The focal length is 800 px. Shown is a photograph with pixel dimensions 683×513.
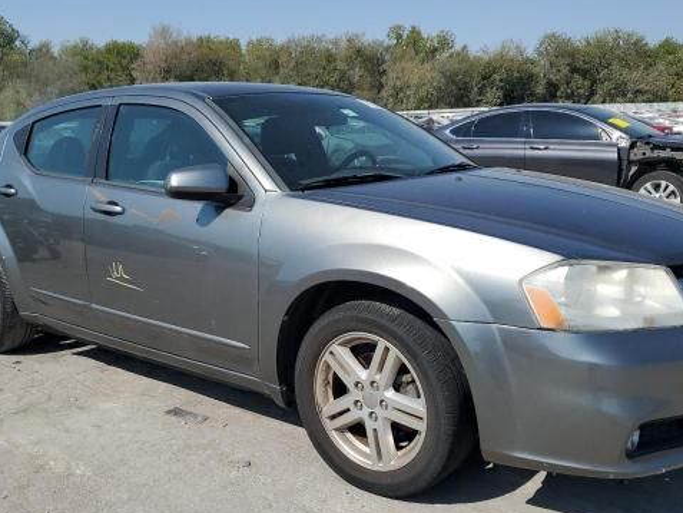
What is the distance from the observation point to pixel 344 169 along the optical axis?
3.74 meters

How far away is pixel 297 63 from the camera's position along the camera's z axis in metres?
55.2

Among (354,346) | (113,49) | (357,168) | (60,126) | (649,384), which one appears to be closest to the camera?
(649,384)

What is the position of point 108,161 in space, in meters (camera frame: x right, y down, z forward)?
(-1.21, -0.49, 4.21)

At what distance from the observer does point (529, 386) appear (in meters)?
2.69

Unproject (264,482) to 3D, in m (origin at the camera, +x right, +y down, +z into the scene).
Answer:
(-0.32, 0.93, 3.29)

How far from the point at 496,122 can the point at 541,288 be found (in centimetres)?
858

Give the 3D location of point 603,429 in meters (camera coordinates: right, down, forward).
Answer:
(0.86, 0.57, 2.63)

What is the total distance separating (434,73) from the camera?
4930 centimetres

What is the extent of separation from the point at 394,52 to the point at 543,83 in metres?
13.6

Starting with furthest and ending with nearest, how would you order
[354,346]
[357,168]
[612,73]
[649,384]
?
[612,73]
[357,168]
[354,346]
[649,384]

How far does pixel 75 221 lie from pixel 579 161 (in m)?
7.45

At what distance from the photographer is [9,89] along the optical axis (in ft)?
200

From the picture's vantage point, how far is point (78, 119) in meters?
4.53

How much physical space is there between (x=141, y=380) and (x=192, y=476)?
4.46 ft

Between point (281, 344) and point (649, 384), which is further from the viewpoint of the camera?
point (281, 344)

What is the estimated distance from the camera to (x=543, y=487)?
318cm

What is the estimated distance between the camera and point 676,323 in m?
2.73

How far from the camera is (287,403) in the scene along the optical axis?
3.50 m

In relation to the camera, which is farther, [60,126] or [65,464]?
[60,126]

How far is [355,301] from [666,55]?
6066 centimetres

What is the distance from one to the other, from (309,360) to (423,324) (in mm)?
556
